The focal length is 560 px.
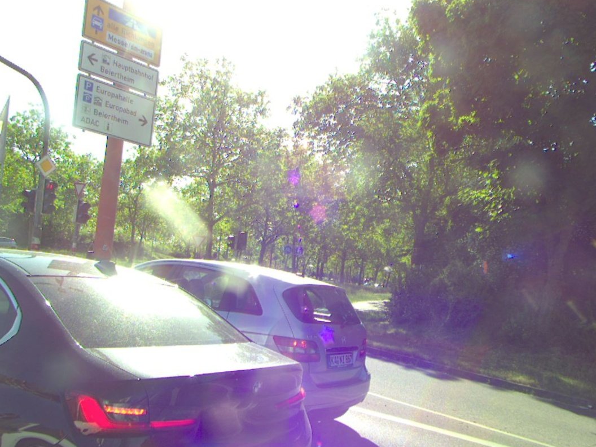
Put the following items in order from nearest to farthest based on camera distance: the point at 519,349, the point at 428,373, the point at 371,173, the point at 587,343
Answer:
the point at 428,373 → the point at 587,343 → the point at 519,349 → the point at 371,173

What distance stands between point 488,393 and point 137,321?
852 centimetres

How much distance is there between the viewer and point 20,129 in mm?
40579

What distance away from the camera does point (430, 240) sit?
1287 inches

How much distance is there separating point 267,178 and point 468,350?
22.7 m

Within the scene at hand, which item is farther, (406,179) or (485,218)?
(406,179)

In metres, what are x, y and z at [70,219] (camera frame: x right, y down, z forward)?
(-29.45, -0.41, 72.66)

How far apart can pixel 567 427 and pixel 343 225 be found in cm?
2285

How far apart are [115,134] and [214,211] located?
22.5 m

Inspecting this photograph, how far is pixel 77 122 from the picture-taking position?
12.7 meters

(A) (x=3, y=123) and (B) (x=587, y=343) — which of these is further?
(A) (x=3, y=123)

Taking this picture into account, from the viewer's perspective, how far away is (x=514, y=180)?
1227cm

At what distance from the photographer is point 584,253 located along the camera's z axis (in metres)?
16.6

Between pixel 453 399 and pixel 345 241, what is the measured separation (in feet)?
71.2

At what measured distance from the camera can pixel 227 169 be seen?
38406 mm

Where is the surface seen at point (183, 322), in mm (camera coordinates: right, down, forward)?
(-677, 566, 3271)

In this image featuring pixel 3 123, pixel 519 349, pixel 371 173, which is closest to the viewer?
pixel 519 349

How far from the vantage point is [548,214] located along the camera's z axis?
13272 mm

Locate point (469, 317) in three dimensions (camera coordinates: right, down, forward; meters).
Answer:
(4.77, 2.52, 15.24)

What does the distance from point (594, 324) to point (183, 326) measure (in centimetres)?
1218

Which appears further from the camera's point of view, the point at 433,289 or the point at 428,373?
the point at 433,289

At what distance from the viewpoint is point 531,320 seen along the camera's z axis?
1402 cm

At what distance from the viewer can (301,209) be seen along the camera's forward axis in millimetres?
31618
